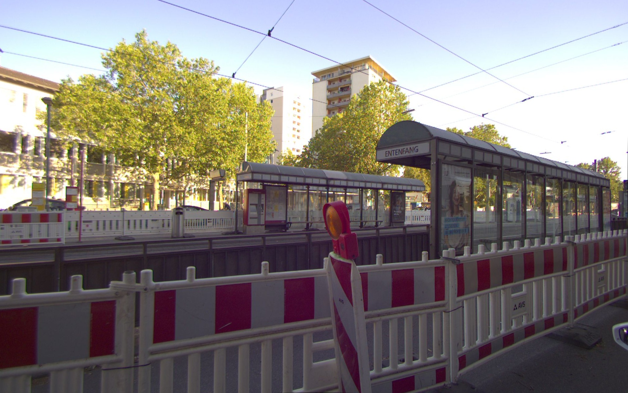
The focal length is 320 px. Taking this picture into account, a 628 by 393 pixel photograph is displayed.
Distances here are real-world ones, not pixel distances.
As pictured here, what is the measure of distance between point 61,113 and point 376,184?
2424cm

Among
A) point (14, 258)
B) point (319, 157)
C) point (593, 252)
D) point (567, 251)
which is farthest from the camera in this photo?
point (319, 157)

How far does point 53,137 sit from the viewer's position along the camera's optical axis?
3233 cm

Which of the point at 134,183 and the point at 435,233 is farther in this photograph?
the point at 134,183

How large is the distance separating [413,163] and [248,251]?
17.6ft

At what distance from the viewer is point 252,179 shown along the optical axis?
15.0 m

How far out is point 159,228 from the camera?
12923 mm

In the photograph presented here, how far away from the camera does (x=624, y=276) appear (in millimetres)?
5056

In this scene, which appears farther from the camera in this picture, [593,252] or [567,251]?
[593,252]

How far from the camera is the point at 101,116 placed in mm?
27557

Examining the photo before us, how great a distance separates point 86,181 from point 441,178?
40.2 meters

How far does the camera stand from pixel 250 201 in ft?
46.9

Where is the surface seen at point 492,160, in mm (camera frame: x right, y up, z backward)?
(4267, 895, -7825)

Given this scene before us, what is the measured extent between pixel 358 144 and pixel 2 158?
1441 inches

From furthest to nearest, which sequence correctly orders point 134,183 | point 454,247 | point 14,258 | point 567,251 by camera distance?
point 134,183
point 14,258
point 454,247
point 567,251

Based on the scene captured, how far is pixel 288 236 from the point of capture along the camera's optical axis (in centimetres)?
1364

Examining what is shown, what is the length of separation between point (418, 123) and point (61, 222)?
1198 cm

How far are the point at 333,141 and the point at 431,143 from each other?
50970 mm

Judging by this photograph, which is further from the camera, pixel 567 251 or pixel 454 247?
pixel 454 247

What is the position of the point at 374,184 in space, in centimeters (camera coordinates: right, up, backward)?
(322, 78, -1774)

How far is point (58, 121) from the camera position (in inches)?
973

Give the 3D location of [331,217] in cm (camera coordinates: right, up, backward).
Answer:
(88, -102, -1823)

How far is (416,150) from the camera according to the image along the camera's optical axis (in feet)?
21.9
